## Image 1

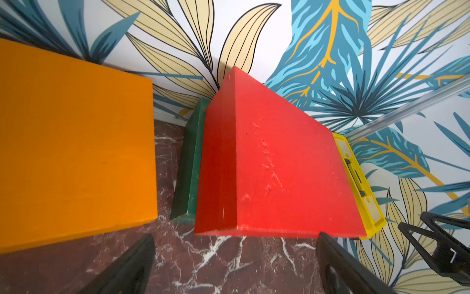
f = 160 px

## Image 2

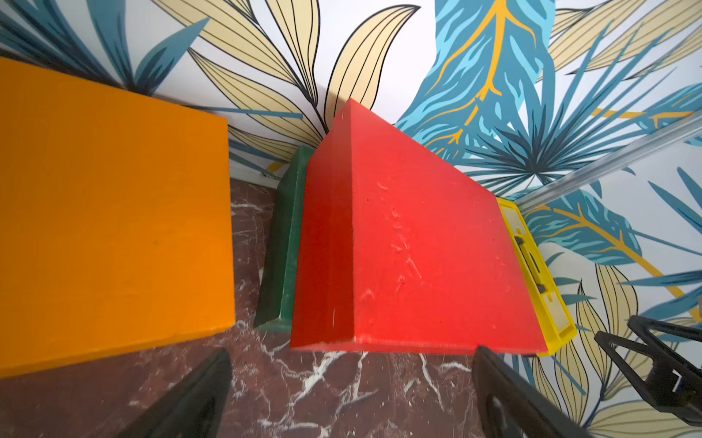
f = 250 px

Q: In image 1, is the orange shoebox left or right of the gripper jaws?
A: left
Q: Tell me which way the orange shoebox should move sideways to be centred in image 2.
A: right
